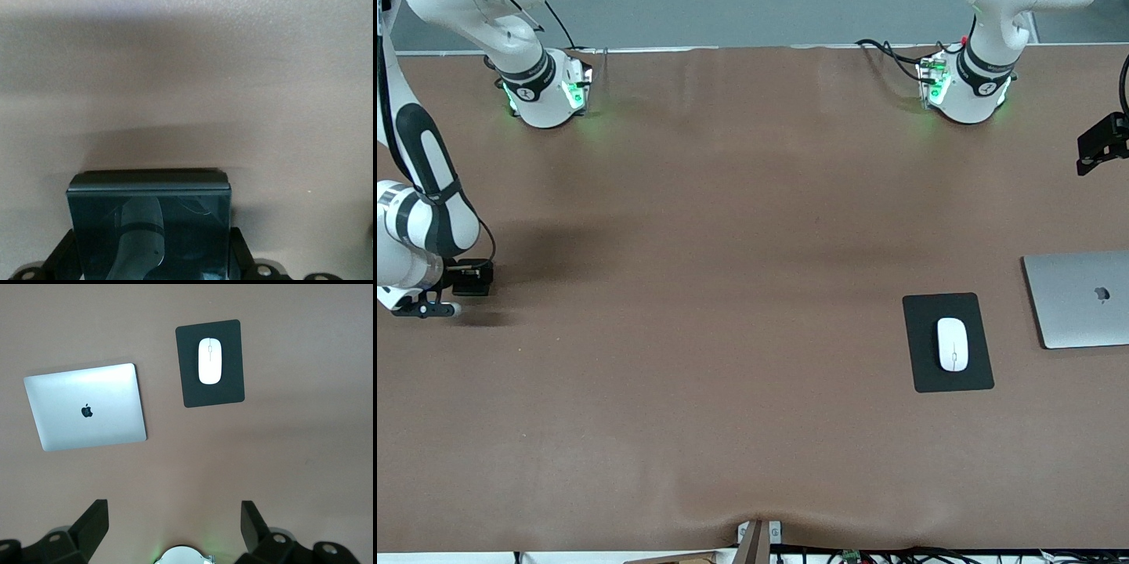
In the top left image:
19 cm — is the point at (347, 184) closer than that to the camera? yes
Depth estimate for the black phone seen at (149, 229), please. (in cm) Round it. roughly 13 cm
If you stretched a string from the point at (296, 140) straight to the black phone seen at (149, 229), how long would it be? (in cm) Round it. roughly 7 cm
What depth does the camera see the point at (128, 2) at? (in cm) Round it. roughly 10 cm
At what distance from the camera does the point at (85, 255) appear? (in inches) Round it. roughly 5 in
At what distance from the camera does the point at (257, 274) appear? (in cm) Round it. roughly 11 cm
